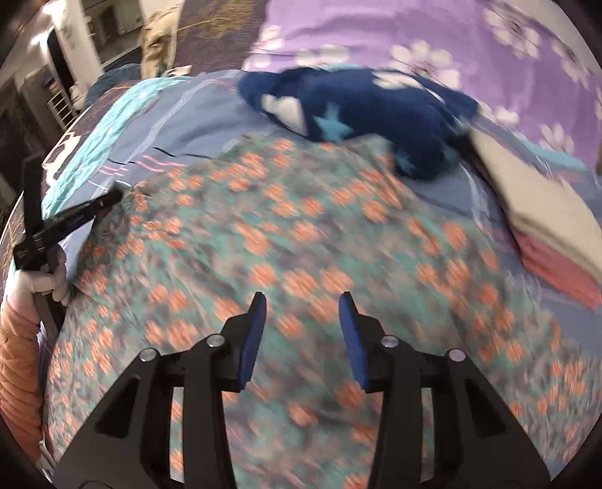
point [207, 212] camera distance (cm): 21.0
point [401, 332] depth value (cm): 14.0
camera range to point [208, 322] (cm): 15.2
